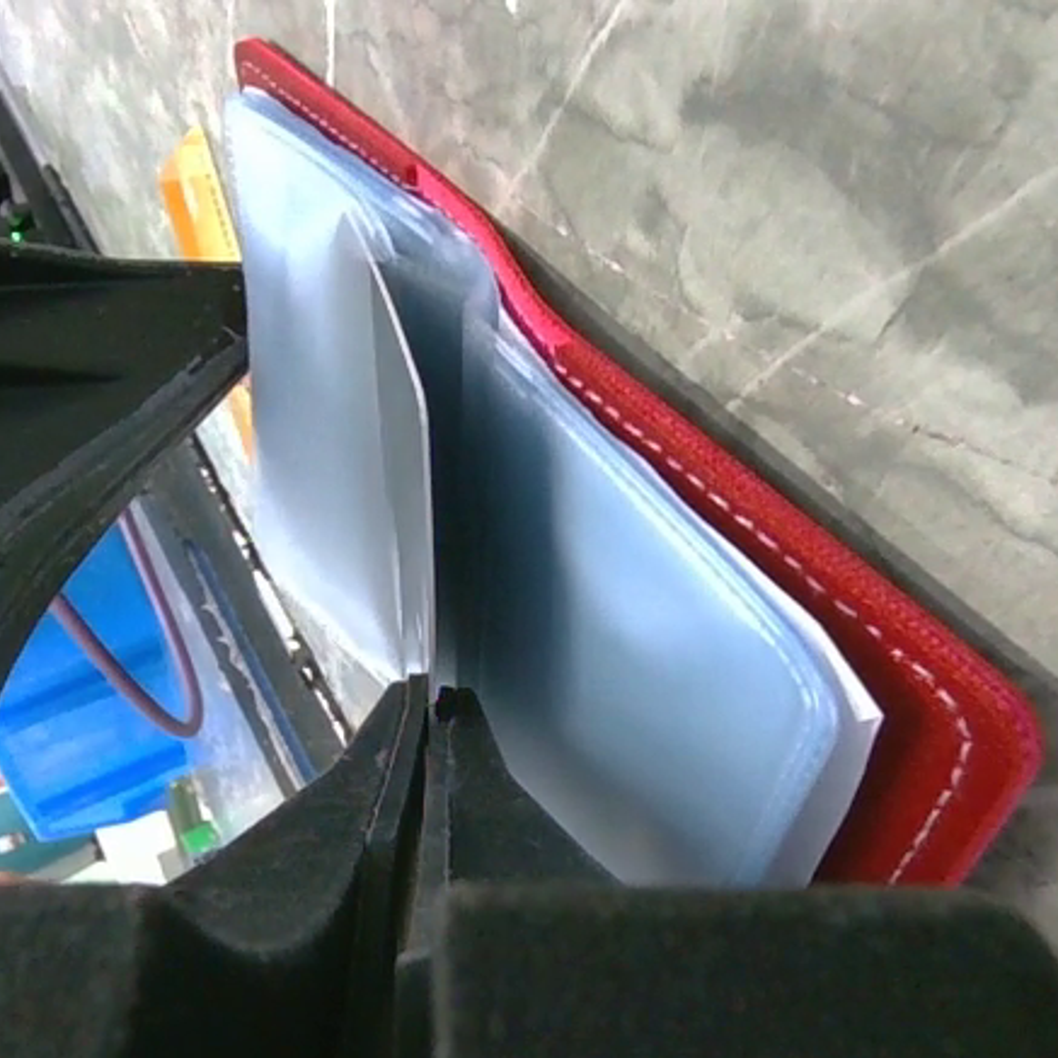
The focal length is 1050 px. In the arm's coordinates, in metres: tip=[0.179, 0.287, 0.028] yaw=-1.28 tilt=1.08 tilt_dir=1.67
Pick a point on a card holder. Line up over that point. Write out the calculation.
Card holder: pixel (957, 744)
Where the gripper would land: (541, 665)
Gap right in the picture: about 0.062 m
Gap up in the picture: about 0.047 m, ignoring height (the point only appears below the landing spot because of the viewpoint)
Picture right, in the arm's axes = (cos(yaw), sin(yaw)) = (cos(-1.28), sin(-1.28)) = (0.287, -0.958)
Picture up, in the arm's axes = (-sin(yaw), cos(yaw)) = (0.958, 0.287)
Move = gap right * picture right + gap up * picture up = 0.062 * (0.287, -0.958) + 0.047 * (0.958, 0.287) = (0.063, -0.046) m
Target = tip + move = (0.179, 0.287) + (0.063, -0.046) = (0.242, 0.241) m
Length of the move = sqrt(0.063^2 + (-0.046)^2) = 0.078 m
Lined up before the move (within 0.02 m)? 0.078 >= 0.02, so no
